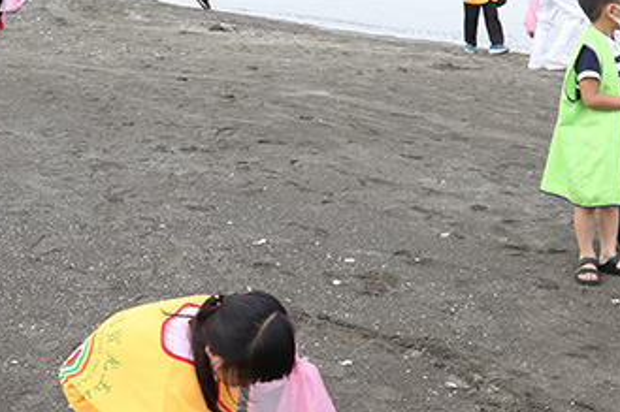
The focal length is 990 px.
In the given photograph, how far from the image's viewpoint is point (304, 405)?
2763 millimetres

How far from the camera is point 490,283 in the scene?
15.6 ft

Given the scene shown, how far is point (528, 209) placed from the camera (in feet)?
19.3

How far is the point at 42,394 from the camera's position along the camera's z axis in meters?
3.70

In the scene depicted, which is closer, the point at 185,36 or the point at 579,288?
the point at 579,288

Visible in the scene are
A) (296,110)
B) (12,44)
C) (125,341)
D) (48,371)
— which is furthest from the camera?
(12,44)

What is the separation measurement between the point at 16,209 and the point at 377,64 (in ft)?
18.7

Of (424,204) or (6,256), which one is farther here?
(424,204)

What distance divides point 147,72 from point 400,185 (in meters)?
4.46

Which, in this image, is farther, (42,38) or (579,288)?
(42,38)

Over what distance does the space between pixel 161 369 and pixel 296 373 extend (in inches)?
15.7

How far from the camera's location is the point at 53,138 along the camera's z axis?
7.43 metres

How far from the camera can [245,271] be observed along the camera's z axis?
4.88m

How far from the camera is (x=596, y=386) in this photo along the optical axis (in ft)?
12.2

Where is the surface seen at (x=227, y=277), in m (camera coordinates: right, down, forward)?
(-0.40, 0.35, 4.80)

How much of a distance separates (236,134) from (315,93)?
1.67 metres

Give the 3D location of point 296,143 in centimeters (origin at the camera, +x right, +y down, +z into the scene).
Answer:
(-10, -45, 730)

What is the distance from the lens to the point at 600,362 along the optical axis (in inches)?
155

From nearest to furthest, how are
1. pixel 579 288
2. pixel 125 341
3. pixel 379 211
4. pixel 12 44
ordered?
1. pixel 125 341
2. pixel 579 288
3. pixel 379 211
4. pixel 12 44

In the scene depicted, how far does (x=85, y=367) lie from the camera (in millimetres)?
2756

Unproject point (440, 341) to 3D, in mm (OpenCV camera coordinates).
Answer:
(545, 570, 4122)

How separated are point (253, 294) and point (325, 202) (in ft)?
11.4

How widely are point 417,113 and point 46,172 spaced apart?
10.6 ft
